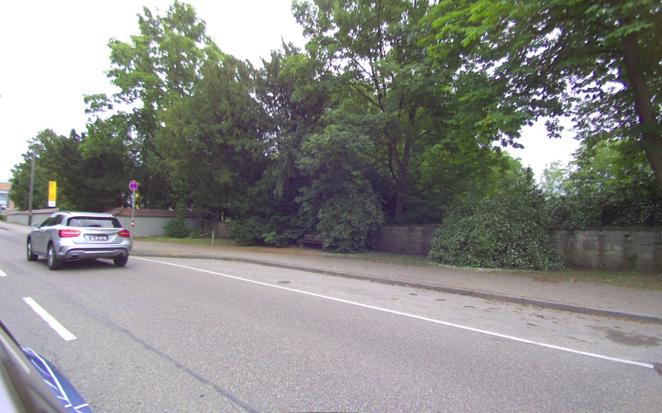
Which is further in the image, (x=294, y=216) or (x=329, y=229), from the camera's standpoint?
(x=294, y=216)

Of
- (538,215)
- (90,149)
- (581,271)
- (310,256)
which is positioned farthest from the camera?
(90,149)

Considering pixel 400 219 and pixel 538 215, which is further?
pixel 400 219

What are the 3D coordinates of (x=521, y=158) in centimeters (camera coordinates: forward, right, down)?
(5351, 3045, -705)

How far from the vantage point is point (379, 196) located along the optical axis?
1644 centimetres

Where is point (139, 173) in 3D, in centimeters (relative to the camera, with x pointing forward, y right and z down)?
(2686, -1457, -239)

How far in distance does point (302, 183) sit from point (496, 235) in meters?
9.38

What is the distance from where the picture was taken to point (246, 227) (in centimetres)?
1846

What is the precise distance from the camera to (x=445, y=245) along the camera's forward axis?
1155 centimetres

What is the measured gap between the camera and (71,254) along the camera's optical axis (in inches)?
308

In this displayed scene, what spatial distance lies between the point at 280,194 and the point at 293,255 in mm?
2811

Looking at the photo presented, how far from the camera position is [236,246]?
1879 cm

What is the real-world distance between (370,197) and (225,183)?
27.9 ft

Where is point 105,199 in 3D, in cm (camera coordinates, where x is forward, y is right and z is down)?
(2406, -1544, -38)

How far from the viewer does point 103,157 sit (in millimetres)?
23248

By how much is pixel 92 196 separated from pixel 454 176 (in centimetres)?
2387

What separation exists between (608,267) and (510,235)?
3470 millimetres

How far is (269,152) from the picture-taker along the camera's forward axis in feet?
59.1

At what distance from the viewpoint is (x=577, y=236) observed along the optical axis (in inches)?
452

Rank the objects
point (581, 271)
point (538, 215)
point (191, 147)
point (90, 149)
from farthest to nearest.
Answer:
point (90, 149) → point (191, 147) → point (538, 215) → point (581, 271)

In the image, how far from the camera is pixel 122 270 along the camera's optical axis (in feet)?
30.5

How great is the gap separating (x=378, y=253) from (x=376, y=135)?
549 centimetres

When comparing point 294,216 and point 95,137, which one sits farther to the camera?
point 95,137
